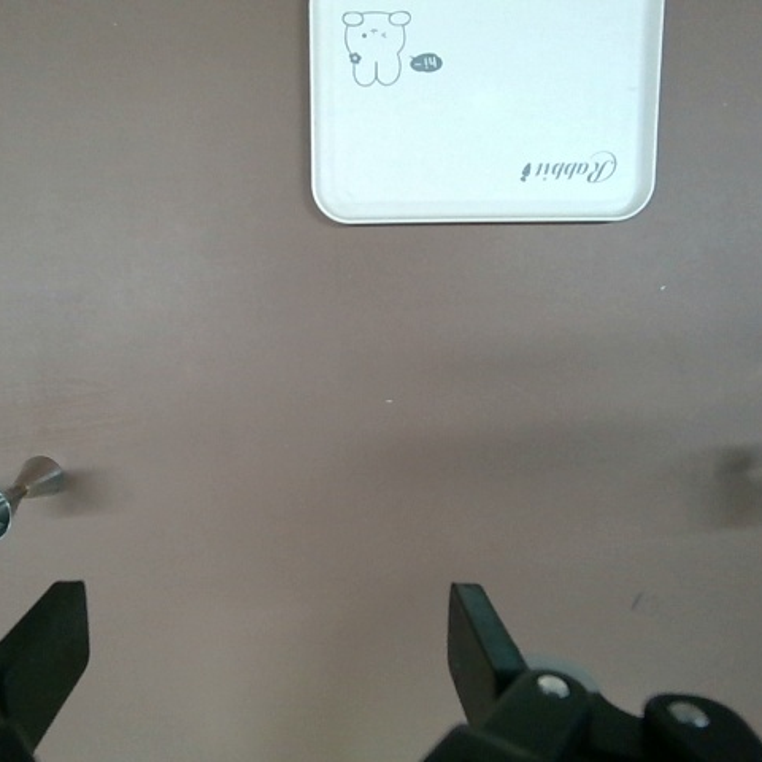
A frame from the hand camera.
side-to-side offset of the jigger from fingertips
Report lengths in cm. Left 24cm
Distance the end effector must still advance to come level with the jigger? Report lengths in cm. 33cm
